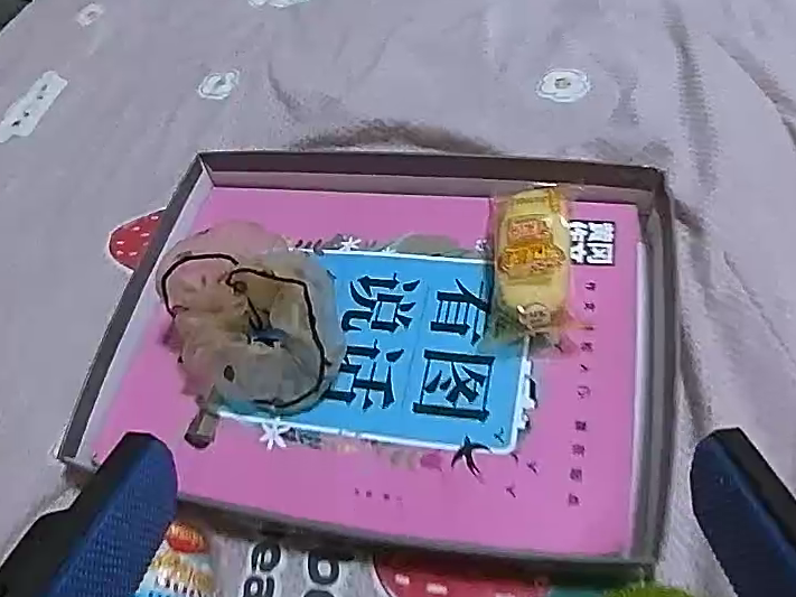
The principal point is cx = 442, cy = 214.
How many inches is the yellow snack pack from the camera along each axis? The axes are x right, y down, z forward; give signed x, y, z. 1.9, -0.6, 14.7
